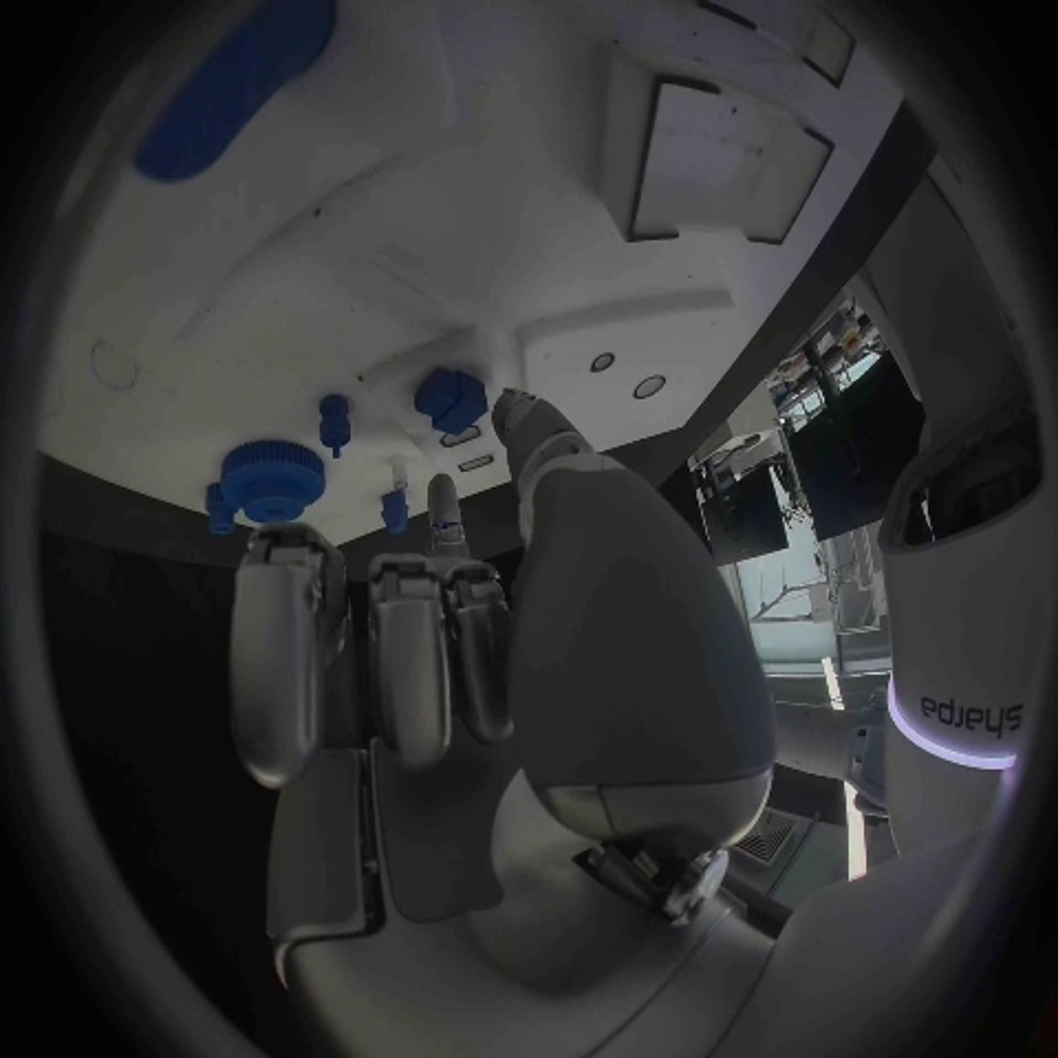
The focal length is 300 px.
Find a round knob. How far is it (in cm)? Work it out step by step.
Position in the image: (452, 397)
Edges: (428, 375), (475, 422)
Size in pixels = √((475 − 428)² + (422 − 375)²) = 66 px
True size ≈ 2.7 cm
Distance = focal length × true size / size in pixels = 300 × 2.7 / 66 = 12.3 cm
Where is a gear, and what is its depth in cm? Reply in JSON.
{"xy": [272, 477], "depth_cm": 11.9}
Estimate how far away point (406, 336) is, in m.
0.101
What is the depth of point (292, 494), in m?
0.131
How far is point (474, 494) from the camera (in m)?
0.290
